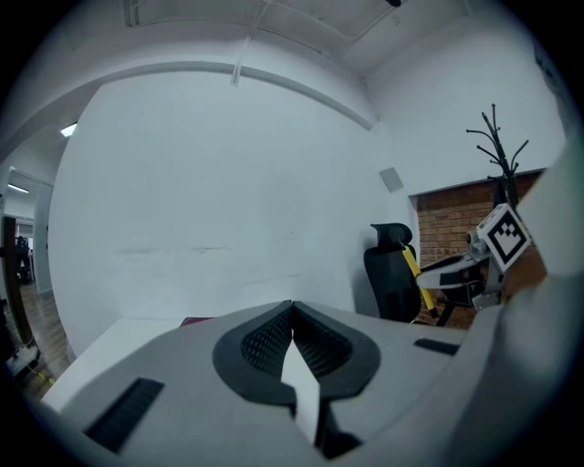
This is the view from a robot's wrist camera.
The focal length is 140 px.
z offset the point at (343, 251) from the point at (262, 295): 9 inches
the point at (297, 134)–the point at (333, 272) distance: 33 inches
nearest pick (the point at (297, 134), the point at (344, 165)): the point at (297, 134)
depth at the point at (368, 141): 42 inches
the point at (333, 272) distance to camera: 30 inches
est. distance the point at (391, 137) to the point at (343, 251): 52 inches
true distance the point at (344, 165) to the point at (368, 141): 22 inches
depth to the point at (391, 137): 42 inches
